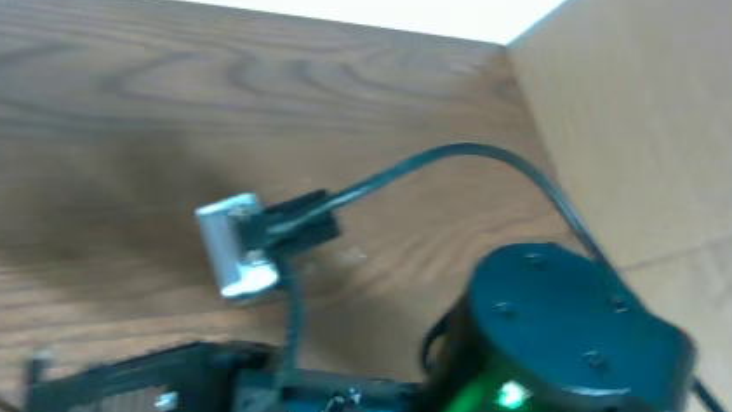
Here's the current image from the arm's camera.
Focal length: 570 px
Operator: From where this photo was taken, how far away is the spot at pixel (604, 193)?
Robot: About 89.9 cm.
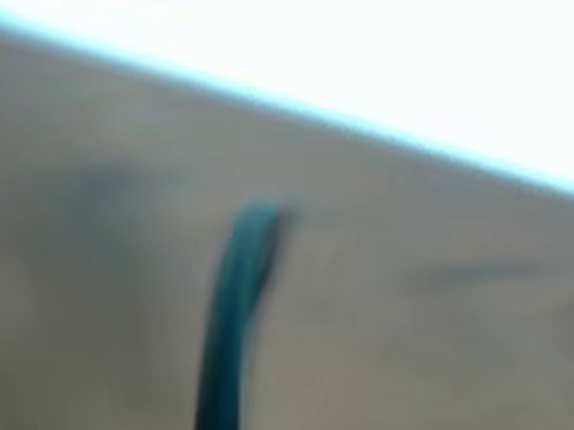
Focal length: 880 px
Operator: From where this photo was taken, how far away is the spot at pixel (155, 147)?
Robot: About 47.4 cm.
